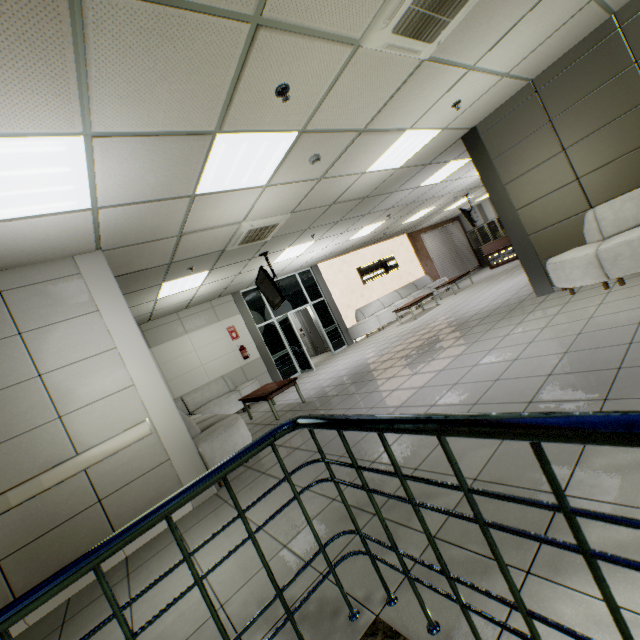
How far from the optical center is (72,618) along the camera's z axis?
8.81 ft

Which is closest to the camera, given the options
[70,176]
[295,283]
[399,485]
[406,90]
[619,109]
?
[399,485]

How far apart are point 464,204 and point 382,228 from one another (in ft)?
20.5

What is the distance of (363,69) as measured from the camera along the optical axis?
9.75 feet

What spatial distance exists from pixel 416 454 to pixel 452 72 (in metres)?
4.19

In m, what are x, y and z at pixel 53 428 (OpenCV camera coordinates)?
(-2.77, 1.13, 3.32)

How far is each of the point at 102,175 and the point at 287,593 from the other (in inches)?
135

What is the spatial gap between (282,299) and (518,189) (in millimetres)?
4746

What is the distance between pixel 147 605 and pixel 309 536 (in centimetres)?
134

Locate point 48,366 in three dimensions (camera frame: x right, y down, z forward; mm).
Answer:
(-2907, 498, 3426)

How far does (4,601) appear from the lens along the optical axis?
2865mm

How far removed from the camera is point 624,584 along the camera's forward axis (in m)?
1.18

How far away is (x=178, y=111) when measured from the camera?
8.11 ft

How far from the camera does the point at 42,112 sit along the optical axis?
201 centimetres

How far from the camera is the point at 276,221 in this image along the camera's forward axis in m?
5.59

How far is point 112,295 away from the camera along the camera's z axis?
3879 millimetres

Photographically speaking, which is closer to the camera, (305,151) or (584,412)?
(584,412)

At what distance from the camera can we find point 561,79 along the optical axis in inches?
185

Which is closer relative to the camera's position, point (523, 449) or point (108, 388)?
point (523, 449)

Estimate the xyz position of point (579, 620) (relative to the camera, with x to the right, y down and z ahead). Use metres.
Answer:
(0.93, 1.07, 1.14)

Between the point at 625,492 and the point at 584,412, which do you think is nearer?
the point at 584,412

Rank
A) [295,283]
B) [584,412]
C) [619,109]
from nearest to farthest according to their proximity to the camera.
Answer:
[584,412], [619,109], [295,283]

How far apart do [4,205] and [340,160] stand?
12.2 ft
